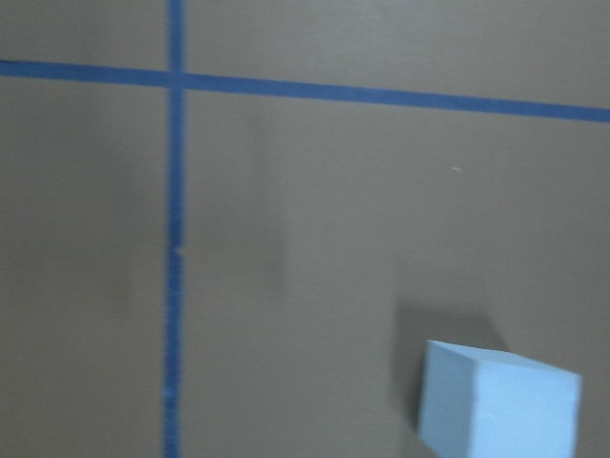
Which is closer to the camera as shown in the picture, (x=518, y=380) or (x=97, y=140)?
(x=518, y=380)

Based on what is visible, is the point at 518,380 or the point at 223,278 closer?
the point at 518,380

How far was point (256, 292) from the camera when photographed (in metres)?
0.27

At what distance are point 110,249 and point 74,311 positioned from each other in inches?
1.65

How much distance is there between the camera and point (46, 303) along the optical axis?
10.34 inches

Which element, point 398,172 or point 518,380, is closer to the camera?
point 518,380

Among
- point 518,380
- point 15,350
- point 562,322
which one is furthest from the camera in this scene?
point 562,322

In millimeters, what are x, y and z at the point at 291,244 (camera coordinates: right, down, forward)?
(-9, 9, 278)

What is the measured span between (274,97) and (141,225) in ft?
0.38

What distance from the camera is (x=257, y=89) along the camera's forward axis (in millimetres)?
280

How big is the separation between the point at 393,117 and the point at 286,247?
0.11m

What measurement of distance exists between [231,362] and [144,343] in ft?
0.17

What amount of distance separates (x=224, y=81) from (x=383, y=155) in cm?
11.1

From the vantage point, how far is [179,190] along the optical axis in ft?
0.89

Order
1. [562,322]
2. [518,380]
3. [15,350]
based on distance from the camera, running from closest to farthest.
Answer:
1. [518,380]
2. [15,350]
3. [562,322]

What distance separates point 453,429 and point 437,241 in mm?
113

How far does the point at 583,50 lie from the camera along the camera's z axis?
12.25 inches

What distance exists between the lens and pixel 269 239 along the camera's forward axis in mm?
276

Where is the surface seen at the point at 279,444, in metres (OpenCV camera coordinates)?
(-0.016, 0.132, 0.273)

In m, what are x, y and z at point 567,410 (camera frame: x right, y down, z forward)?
(0.136, 0.093, 0.228)

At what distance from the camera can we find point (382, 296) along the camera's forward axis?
284mm

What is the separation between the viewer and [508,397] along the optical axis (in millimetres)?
226

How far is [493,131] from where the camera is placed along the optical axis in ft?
0.98
